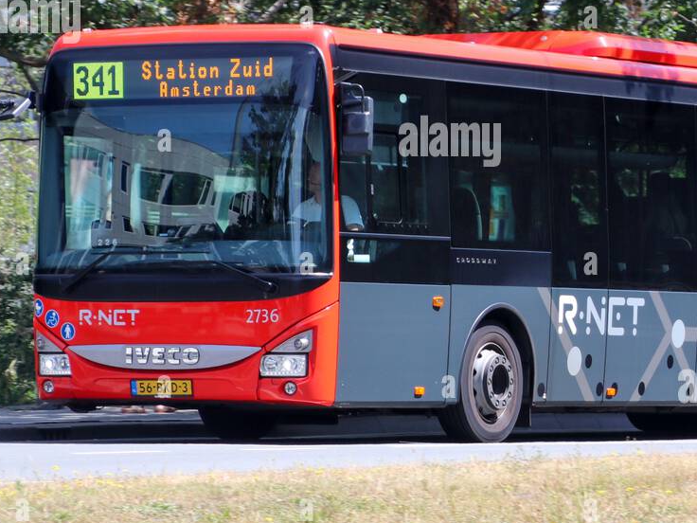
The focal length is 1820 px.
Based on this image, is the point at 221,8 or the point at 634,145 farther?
the point at 221,8

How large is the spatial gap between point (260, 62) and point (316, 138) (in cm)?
76

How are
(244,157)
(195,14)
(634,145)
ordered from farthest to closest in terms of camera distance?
1. (195,14)
2. (634,145)
3. (244,157)

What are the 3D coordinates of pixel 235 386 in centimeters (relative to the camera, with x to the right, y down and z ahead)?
(-85, 94, 1385)

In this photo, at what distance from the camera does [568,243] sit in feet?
51.1

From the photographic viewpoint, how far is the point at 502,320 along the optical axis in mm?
15283

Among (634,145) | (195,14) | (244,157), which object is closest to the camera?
(244,157)

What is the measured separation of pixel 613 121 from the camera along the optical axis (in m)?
16.1

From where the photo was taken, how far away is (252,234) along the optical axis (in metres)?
13.7

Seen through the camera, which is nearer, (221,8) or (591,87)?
(591,87)

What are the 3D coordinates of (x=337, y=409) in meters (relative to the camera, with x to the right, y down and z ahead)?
(-0.08, 1.14, 14.10)

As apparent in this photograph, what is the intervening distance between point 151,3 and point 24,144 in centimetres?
671

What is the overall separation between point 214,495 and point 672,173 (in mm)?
8112

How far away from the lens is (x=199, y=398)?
549 inches

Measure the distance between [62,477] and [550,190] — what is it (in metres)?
5.89

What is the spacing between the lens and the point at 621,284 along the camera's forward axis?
16100 millimetres

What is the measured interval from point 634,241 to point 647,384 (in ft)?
4.31

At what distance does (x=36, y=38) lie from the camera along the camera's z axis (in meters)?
18.8

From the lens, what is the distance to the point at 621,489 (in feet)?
33.9

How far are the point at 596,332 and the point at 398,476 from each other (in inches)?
217

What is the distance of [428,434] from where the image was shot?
17.2 meters

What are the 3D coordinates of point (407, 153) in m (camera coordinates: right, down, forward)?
(0.47, -0.85, 14.38)

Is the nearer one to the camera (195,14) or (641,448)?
(641,448)
